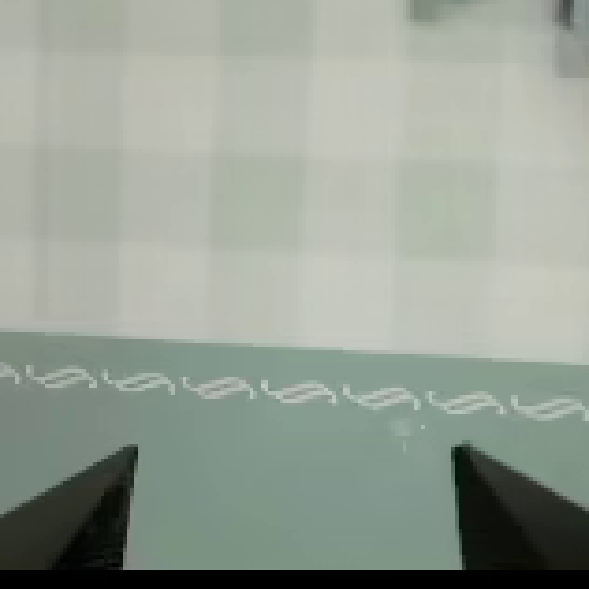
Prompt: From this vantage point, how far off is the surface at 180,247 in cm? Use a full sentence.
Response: The range from the camera to the surface at 180,247 is 37.3 cm.

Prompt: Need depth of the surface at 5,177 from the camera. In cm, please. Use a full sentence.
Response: The camera sees the surface at 5,177 at a depth of 37.8 cm.

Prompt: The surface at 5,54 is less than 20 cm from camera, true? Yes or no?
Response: No

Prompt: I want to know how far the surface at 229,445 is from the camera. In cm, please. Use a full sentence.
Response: Along the camera's viewing axis, the surface at 229,445 is 37.5 cm out.

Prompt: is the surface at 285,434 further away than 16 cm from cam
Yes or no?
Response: Yes

